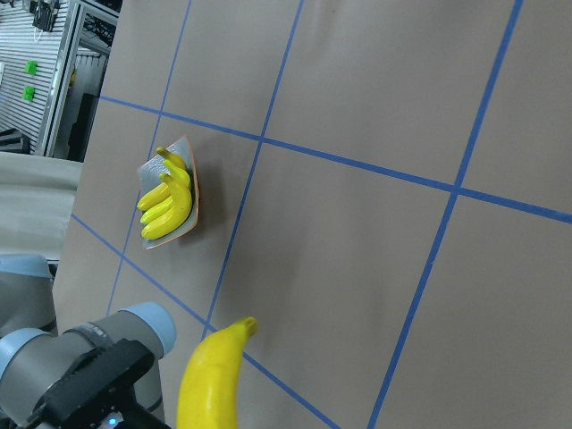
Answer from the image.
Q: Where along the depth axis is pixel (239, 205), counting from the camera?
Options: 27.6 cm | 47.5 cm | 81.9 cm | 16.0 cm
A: 81.9 cm
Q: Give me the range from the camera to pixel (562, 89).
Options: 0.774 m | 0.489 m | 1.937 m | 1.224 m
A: 0.489 m
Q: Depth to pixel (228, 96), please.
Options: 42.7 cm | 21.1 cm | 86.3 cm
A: 86.3 cm
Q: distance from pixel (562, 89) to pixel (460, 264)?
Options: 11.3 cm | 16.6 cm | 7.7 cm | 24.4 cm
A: 24.4 cm
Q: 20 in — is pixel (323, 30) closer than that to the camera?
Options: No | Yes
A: No
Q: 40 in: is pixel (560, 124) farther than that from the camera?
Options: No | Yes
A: No
